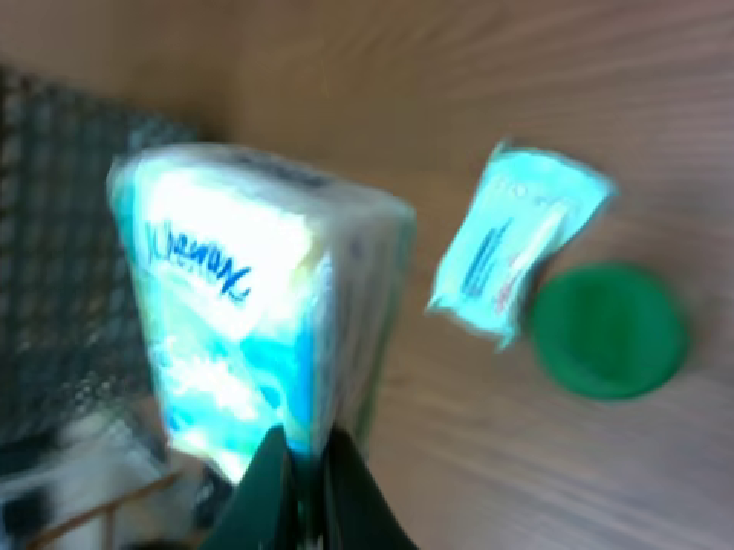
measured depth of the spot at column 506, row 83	36.2 cm
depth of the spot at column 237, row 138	57.7 cm
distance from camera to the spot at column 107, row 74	77.1 cm
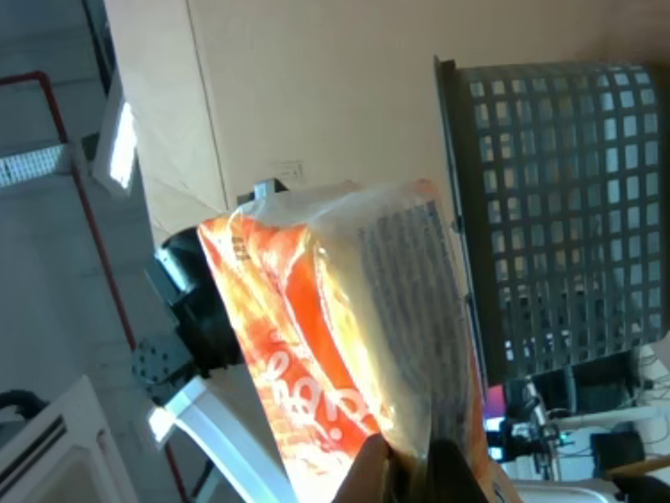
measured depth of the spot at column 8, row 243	324.2 cm
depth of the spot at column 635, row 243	64.3 cm
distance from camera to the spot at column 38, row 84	302.5 cm
